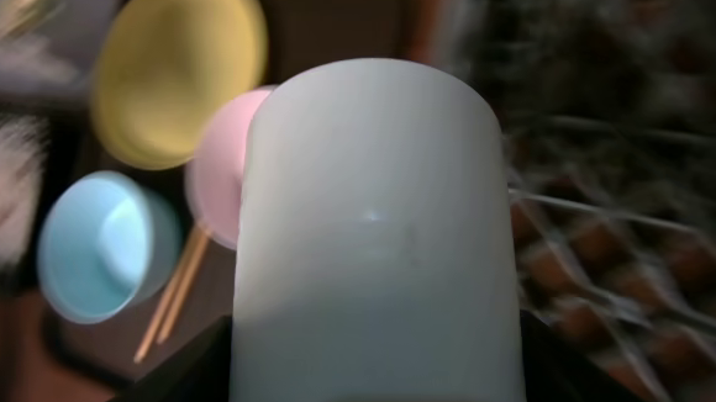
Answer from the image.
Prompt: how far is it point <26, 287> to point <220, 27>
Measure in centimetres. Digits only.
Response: 33.1

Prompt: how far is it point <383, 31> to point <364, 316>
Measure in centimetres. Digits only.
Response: 29.9

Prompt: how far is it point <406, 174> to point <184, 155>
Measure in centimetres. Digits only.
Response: 33.7

